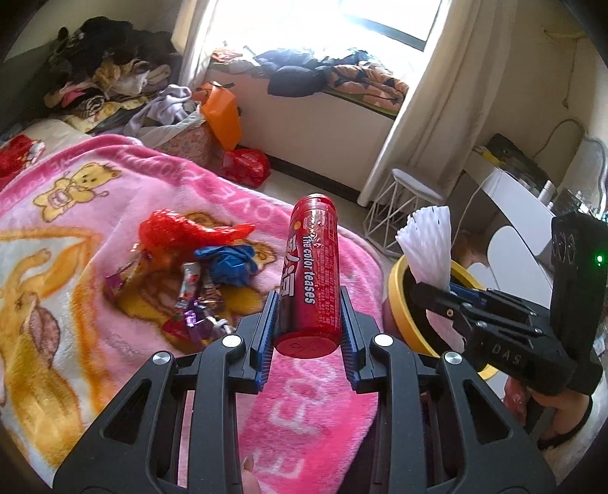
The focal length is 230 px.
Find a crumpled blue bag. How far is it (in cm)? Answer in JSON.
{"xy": [232, 262], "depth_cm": 25.5}
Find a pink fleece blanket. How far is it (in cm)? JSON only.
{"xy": [319, 403], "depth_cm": 19.0}
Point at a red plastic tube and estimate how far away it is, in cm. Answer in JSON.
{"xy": [310, 281], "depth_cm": 9.8}
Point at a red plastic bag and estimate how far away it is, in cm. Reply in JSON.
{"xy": [179, 231], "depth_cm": 24.1}
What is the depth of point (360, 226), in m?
1.410
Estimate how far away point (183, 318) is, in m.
0.195
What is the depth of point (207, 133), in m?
1.226
